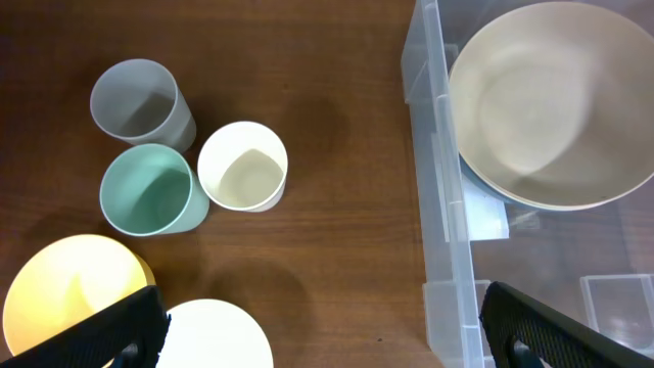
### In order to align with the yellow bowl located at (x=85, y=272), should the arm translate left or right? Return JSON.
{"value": "left"}

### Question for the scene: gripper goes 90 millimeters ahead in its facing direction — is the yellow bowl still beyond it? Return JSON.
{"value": true}

